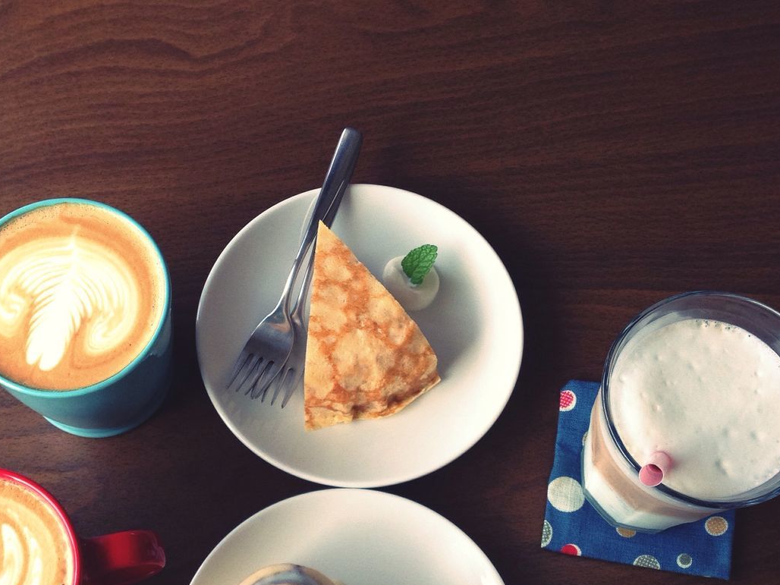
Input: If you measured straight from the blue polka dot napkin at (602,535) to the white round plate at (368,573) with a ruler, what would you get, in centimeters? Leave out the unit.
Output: 11.4
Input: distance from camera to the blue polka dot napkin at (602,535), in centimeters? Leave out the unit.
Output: 59.0
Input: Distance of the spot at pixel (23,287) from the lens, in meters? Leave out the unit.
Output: 0.563
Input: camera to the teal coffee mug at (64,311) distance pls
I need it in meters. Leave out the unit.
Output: 0.563
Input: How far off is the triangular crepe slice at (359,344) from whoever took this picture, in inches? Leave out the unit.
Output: 23.6
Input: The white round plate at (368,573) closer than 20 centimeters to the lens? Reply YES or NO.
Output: NO
